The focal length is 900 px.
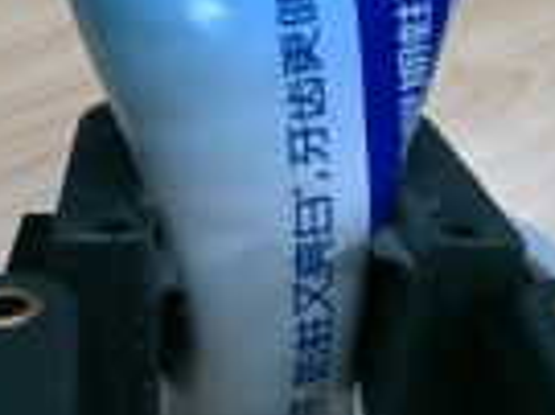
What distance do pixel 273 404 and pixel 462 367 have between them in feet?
0.062

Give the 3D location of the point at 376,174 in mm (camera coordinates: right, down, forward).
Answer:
(9, -3, 85)

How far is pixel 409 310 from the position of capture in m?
0.082

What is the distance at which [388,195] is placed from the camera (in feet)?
0.285

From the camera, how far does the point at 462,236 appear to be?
84mm

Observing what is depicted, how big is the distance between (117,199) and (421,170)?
3.1 cm

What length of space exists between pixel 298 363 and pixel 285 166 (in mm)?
21

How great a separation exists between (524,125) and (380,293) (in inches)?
10.29

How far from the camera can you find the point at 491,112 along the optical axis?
33.6 centimetres

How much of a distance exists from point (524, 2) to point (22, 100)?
202mm

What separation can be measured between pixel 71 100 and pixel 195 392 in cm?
24.1

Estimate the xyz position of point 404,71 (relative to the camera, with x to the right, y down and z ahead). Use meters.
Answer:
(0.011, -0.012, 0.081)

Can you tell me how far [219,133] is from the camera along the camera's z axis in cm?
7.9

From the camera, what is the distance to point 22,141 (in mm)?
304

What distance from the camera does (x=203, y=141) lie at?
0.261 feet

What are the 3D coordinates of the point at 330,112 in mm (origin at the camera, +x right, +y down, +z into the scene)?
(5, -9, 81)

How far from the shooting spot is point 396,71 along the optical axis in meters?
0.081

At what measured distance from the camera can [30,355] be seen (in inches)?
2.59
